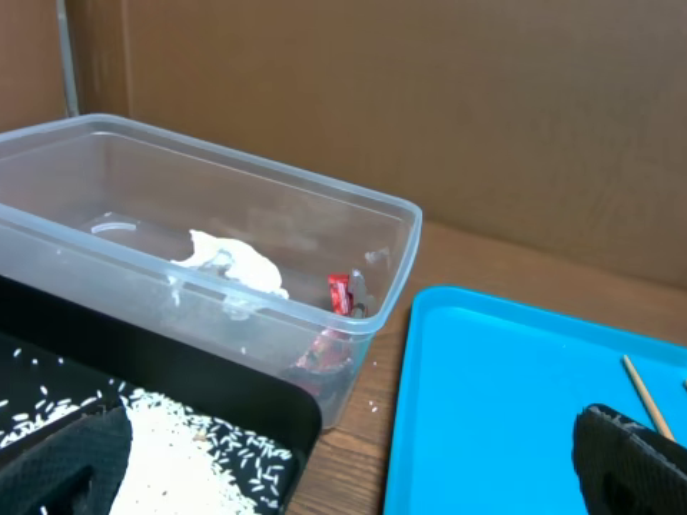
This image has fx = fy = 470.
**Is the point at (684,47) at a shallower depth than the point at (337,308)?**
no

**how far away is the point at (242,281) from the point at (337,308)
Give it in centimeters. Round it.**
8

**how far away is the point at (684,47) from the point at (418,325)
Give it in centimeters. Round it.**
40

